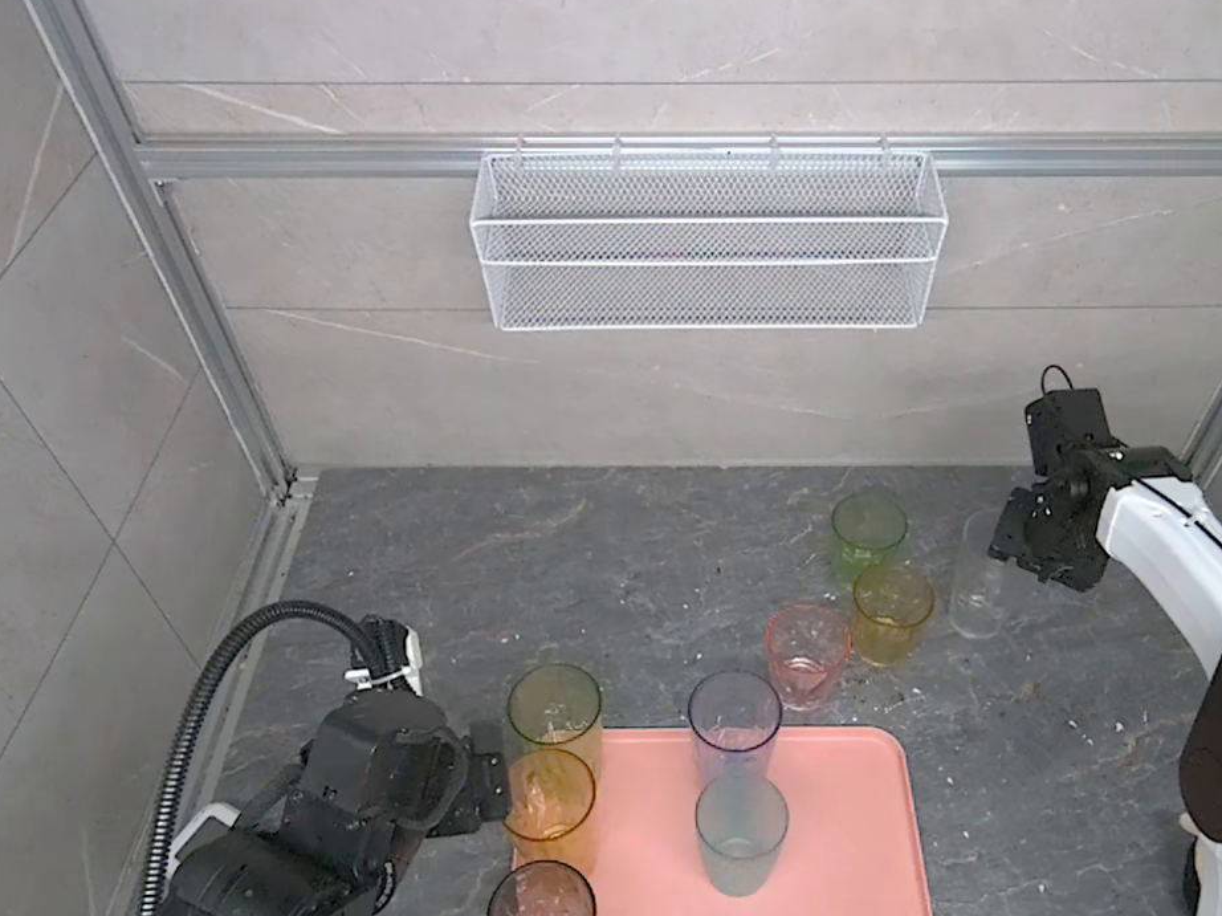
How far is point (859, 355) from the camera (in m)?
1.142
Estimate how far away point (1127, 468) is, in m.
0.716
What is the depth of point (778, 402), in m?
1.201
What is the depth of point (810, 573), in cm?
113.6
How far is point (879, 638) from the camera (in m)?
0.994
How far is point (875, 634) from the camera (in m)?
0.991
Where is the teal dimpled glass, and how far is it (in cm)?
(741, 822), 90.8 cm
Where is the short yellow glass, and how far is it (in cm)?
(887, 598), 104.2 cm
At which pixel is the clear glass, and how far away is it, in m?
(978, 597), 1.017 m
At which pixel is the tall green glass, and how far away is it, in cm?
(542, 703), 87.5 cm
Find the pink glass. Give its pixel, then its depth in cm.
(806, 654), 104.4 cm
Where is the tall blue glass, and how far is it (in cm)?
(724, 705), 85.3 cm
